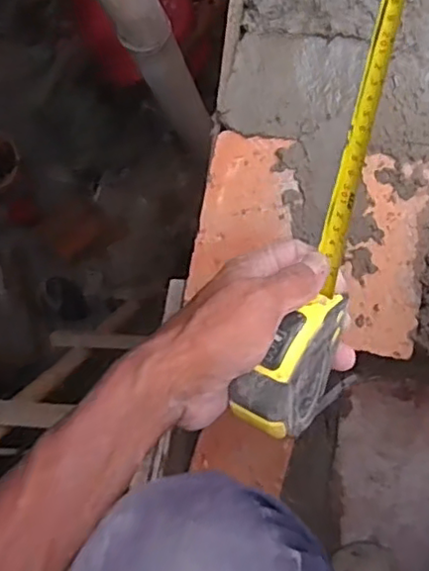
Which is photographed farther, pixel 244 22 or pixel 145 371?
pixel 244 22

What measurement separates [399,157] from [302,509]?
1.265 ft

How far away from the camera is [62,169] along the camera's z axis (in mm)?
2774

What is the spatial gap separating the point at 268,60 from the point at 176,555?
1.413 ft

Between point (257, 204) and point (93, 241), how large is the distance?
2.337m

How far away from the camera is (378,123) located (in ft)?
1.766

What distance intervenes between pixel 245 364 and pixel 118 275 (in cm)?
249.4

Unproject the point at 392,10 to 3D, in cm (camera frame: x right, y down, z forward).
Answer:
(10.4, -16.3, 33.7)

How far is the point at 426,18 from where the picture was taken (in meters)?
0.514

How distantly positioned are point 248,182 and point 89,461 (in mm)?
308

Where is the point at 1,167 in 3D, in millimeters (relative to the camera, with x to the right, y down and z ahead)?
(-900, -523, 2789)

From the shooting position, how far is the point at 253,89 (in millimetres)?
563

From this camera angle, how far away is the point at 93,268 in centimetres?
282.4

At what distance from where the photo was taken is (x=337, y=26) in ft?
1.751

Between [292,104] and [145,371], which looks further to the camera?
[292,104]

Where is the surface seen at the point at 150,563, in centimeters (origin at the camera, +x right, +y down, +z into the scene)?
(-2.5, 11.6, 29.3)

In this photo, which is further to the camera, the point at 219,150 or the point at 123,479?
the point at 219,150

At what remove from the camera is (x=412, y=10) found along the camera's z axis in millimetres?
515

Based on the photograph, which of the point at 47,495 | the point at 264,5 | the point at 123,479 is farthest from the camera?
the point at 264,5

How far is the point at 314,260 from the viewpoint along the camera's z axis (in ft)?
1.336

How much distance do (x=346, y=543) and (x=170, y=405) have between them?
39.7cm

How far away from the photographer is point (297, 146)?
55.8 centimetres

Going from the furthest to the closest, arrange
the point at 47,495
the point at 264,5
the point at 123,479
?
the point at 264,5 > the point at 123,479 > the point at 47,495
